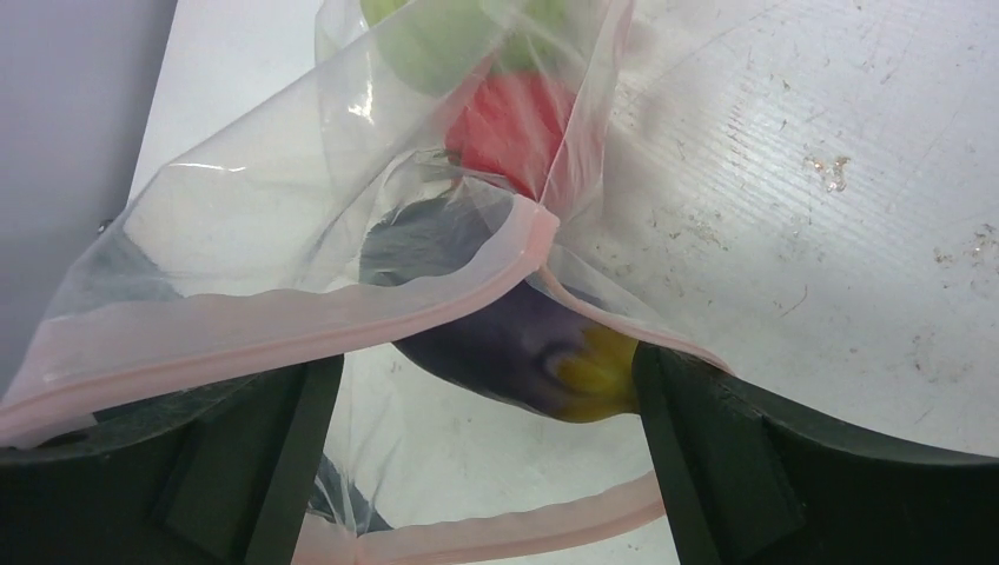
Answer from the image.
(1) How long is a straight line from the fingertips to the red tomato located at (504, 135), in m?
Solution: 0.12 m away.
